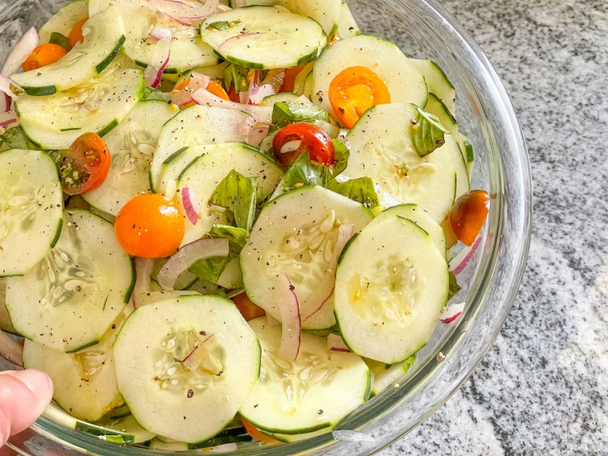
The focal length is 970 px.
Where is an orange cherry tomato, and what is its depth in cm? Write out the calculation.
Pixel: (150, 226)
Edge pixels: (114, 223), (183, 228)
Span in the image = √((183 - 114)² + (228 - 223)²) = 69 px
True span ≈ 2.3 cm
Distance = focal length × true span / span in the image = 970 × 2.3 / 69 = 32.3 cm
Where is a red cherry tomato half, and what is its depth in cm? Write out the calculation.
Pixel: (85, 164)
Edge pixels: (69, 194), (98, 136)
Span in the image = √((98 - 69)² + (194 - 136)²) = 65 px
True span ≈ 2.2 cm
Distance = focal length × true span / span in the image = 970 × 2.2 / 65 = 32.8 cm
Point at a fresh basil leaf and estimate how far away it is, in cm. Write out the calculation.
Pixel: (220, 263)
Edge pixels: (199, 279), (238, 227)
Span in the image = √((238 - 199)² + (279 - 227)²) = 65 px
True span ≈ 2.2 cm
Distance = focal length × true span / span in the image = 970 × 2.2 / 65 = 32.8 cm
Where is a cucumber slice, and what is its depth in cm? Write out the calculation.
Pixel: (171, 378)
Edge pixels: (153, 430), (221, 298)
Span in the image = √((221 - 153)² + (430 - 298)²) = 148 px
True span ≈ 4.8 cm
Distance = focal length × true span / span in the image = 970 × 4.8 / 148 = 31.5 cm
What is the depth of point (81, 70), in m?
0.355
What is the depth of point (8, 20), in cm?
39.1
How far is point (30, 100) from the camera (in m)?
0.354
